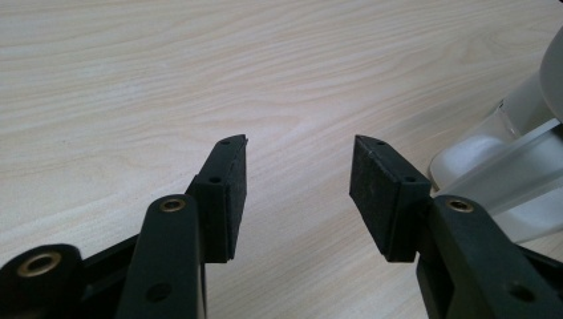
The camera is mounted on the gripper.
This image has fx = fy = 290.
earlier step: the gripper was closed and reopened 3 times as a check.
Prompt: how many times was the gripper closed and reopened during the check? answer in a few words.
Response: 3 times

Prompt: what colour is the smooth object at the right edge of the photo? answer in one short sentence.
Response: it's white.

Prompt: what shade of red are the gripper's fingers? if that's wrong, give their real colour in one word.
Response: black

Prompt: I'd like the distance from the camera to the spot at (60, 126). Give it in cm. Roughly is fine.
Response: 17 centimeters

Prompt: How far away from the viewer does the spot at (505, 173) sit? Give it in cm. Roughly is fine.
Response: 12 centimeters

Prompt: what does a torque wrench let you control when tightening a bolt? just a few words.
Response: how tight it gets

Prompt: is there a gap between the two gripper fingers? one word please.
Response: yes

